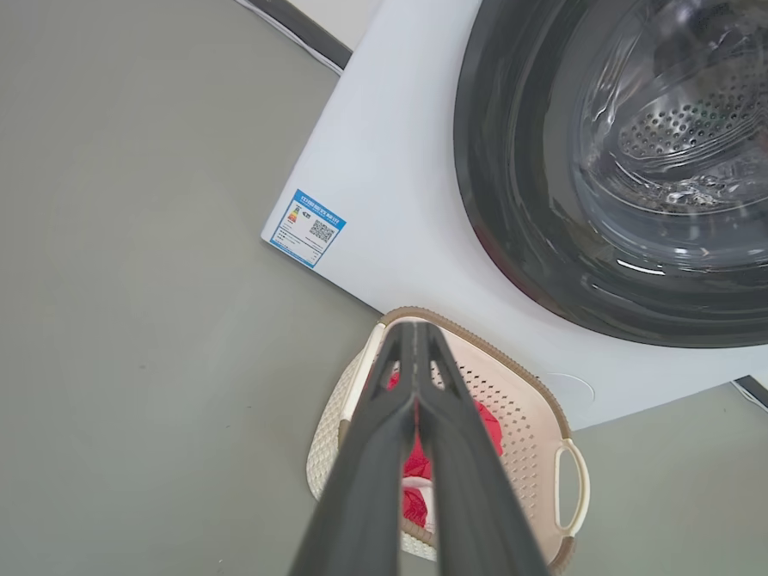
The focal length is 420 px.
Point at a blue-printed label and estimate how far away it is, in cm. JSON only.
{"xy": [310, 227], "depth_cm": 53.0}
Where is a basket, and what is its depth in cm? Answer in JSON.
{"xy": [505, 386], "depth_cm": 52.8}
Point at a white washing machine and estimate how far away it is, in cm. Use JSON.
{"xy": [635, 165], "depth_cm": 41.4}
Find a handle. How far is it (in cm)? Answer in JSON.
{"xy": [574, 526], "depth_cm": 44.3}
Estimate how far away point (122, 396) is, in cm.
40.5
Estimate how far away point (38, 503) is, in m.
0.334
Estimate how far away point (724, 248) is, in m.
0.429
